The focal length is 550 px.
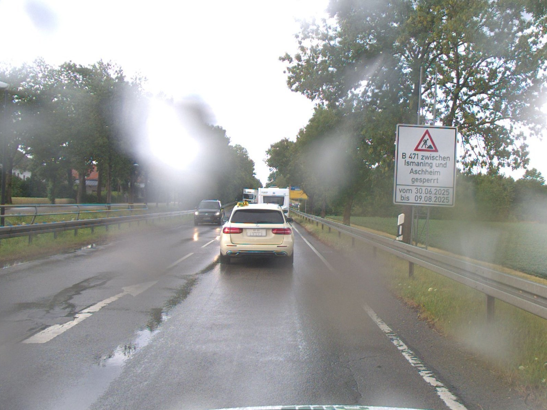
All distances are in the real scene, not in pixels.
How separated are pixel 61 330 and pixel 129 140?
44458mm

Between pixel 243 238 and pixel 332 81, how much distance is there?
15.1 meters

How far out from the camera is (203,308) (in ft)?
26.8

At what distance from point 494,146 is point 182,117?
46.6m

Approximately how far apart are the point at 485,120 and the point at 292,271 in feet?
46.1

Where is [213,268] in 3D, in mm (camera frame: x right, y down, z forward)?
(-1389, 1400, 12820)

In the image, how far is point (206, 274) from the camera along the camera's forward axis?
467 inches

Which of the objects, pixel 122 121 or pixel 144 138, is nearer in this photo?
pixel 122 121

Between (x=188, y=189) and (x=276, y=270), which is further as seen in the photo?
(x=188, y=189)

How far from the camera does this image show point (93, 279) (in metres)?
10.8

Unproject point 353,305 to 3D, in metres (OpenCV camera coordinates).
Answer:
(1.20, 1.44, 8.24)

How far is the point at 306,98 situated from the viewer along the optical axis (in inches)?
1124

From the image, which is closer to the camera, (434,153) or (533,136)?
(434,153)

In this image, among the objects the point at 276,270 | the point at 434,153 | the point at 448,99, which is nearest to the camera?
the point at 276,270

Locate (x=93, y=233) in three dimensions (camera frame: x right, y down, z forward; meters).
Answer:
(-7.33, 1.12, 22.82)

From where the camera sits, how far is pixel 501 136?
22.5 metres

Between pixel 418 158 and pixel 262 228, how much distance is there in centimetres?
725

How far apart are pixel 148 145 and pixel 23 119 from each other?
12056 millimetres

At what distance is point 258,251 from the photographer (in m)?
12.8

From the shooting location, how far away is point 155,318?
7.29 meters

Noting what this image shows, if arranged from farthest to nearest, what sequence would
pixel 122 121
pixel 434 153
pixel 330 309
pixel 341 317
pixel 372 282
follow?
1. pixel 122 121
2. pixel 434 153
3. pixel 372 282
4. pixel 330 309
5. pixel 341 317

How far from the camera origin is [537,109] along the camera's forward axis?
889 inches

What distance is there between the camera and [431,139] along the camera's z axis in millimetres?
17772
